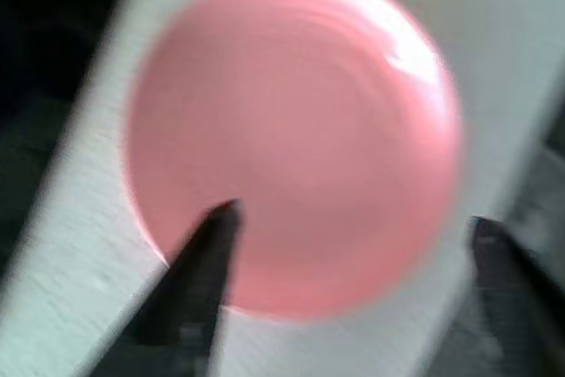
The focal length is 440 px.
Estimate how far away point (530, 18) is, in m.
0.321
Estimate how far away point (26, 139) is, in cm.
22.5
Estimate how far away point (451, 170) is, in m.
0.295
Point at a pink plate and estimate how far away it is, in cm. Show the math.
Position in the image: (295, 119)
Edge pixels: (127, 153), (458, 153)
Size in pixels = 458 − 127 = 331 px
Physical size ≈ 20.5 cm
Depth = focal length × physical size / size in pixels = 440 × 20.5 / 331 = 27.3 cm
